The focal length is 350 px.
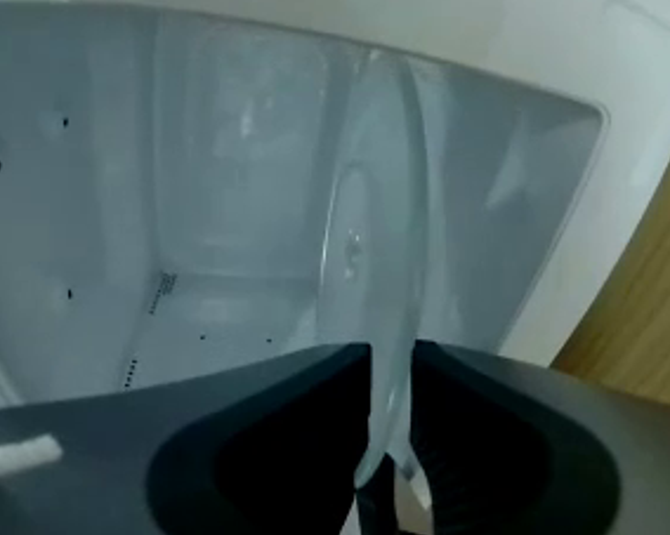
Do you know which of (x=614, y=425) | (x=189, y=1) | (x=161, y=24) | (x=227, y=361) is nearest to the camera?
(x=189, y=1)

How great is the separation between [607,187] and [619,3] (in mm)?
38

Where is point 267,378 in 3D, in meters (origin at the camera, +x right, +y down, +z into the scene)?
(-0.016, 0.027, 0.089)

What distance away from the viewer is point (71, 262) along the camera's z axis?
9.24 inches

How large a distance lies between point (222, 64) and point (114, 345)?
0.25 m

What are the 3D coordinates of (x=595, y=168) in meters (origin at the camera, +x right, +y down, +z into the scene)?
(0.052, -0.018, 0.057)

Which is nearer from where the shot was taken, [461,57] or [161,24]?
[461,57]

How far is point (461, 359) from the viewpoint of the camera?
0.310 ft

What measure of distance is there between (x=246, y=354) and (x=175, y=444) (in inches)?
11.97

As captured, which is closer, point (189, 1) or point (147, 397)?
point (189, 1)

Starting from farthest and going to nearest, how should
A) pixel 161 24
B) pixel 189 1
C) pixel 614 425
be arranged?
pixel 161 24 > pixel 614 425 > pixel 189 1

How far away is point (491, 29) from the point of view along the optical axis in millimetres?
39

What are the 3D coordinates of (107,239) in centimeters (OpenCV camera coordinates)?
(-18.5, -1.5, 27.3)

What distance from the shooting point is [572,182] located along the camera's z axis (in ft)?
0.20

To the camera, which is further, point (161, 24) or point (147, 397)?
point (161, 24)

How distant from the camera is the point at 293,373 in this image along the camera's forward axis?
0.09 meters

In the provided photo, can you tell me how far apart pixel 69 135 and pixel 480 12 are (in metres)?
0.26

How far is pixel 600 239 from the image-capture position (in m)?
0.07

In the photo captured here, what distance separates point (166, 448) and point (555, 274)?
0.09 meters

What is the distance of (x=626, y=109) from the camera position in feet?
0.16

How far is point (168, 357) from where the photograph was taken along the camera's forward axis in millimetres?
328

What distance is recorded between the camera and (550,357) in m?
0.10
